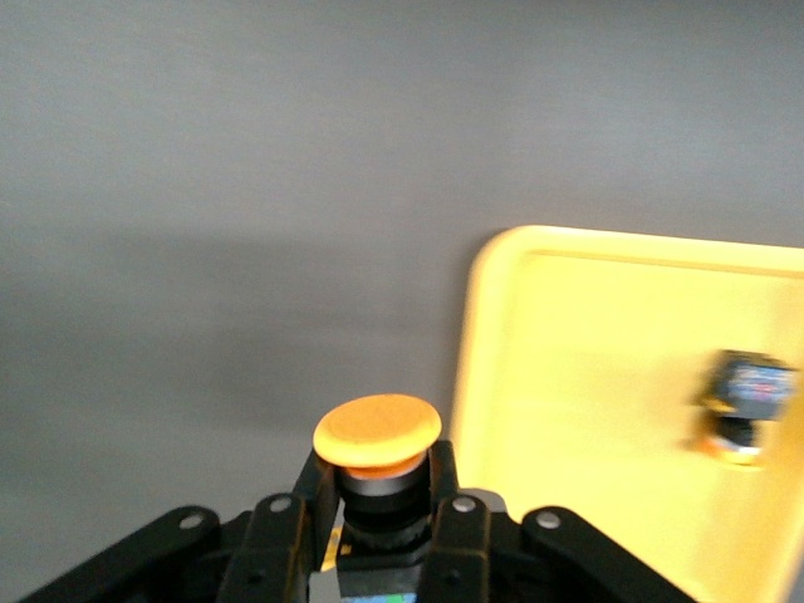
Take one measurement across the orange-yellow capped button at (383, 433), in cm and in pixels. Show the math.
Real span ≈ 3.7 cm
Edges: (314, 433), (440, 433)
Span in the image = 440 - 314 = 126 px
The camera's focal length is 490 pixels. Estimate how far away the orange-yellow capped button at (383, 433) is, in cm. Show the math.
Depth = focal length × real span / span in the image = 490 × 3.7 / 126 = 14.4 cm
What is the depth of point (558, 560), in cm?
9.8
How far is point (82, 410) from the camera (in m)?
0.388
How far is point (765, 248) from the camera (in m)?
0.300
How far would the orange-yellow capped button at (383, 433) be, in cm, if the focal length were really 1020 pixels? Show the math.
Depth = focal length × real span / span in the image = 1020 × 3.7 / 126 = 30.0 cm
